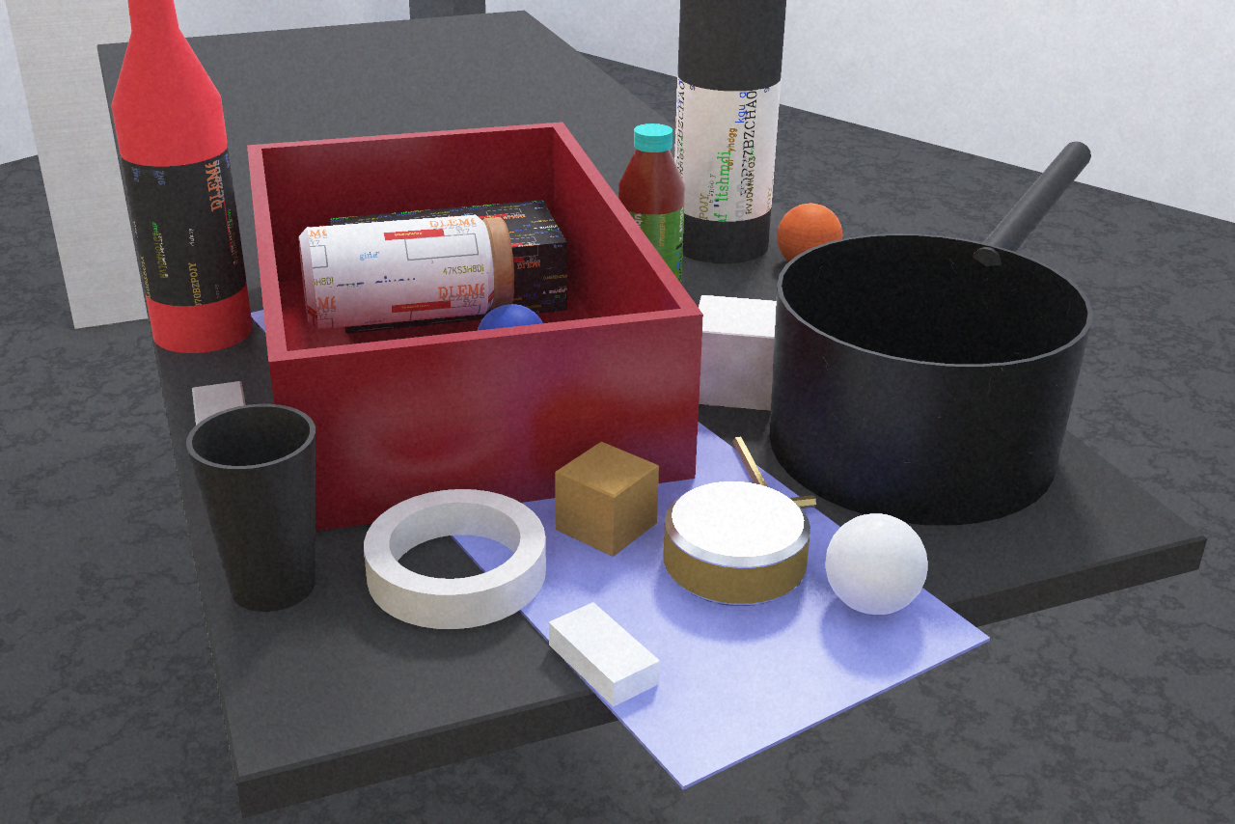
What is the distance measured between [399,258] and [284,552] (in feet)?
0.91

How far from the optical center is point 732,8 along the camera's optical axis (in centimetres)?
108.2

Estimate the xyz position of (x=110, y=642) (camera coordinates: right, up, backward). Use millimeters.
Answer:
(-669, -303, -1781)

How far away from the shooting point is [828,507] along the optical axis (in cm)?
86.6

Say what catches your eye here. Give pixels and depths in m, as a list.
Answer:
- can (736, 543): 0.766 m
- ball (807, 229): 1.150 m

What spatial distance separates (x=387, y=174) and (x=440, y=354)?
1.214 feet

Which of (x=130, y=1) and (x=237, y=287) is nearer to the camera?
(x=130, y=1)

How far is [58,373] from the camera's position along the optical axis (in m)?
2.41

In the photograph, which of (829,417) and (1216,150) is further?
(1216,150)

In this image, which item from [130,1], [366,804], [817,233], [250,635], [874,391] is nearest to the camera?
[250,635]

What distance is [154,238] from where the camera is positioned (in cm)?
99.1

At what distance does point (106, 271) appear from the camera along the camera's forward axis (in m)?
2.52

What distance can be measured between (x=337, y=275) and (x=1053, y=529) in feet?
1.66

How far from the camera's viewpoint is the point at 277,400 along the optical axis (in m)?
0.78

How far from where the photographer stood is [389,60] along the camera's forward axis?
5.693ft

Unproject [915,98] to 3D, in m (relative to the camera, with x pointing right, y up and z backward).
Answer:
(0.778, 0.818, -3.531)

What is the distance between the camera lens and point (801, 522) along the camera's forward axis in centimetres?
78.5

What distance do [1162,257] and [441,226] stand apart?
2355 millimetres
